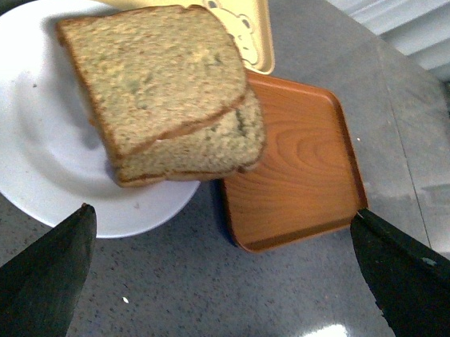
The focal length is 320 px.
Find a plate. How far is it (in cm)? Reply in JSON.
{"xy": [18, 128], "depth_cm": 22.0}
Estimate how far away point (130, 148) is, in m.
0.225
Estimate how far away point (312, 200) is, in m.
0.427
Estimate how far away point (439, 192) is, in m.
0.733
